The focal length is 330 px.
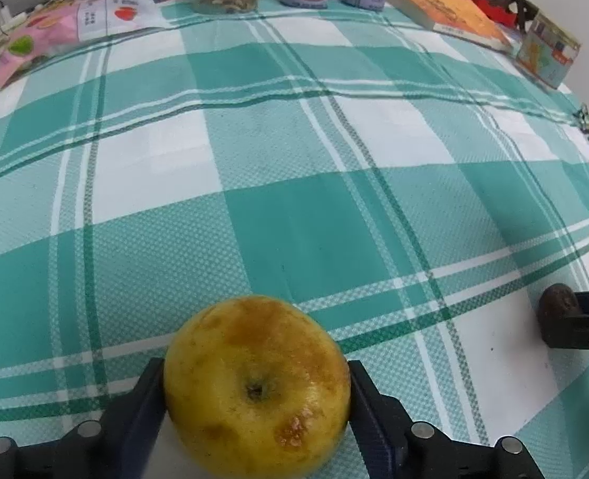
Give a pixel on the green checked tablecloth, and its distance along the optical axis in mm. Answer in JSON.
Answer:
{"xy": [285, 184], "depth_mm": 185}

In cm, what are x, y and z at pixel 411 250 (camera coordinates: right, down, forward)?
(6.5, 0.5, 17.4)

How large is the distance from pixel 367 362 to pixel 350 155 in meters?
0.127

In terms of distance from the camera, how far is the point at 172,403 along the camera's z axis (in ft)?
0.279

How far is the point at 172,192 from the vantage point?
17.3 centimetres

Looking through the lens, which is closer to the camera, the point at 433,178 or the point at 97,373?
the point at 97,373

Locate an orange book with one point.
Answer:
[451,12]

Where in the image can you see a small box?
(548, 50)

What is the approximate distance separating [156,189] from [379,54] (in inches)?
10.57

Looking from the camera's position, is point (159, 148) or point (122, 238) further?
point (159, 148)

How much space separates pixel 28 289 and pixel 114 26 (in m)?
0.301

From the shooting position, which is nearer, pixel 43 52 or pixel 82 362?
pixel 82 362

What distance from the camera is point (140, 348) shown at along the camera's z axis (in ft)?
0.422

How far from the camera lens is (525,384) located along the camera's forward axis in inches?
5.59

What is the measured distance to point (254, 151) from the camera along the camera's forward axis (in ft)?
0.640

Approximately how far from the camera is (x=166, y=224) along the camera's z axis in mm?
163

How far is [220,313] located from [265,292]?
0.181 ft

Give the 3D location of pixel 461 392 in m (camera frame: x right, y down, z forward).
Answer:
(0.088, 0.073, 0.136)

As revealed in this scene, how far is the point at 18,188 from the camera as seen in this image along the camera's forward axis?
165mm

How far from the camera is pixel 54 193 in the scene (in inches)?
6.51
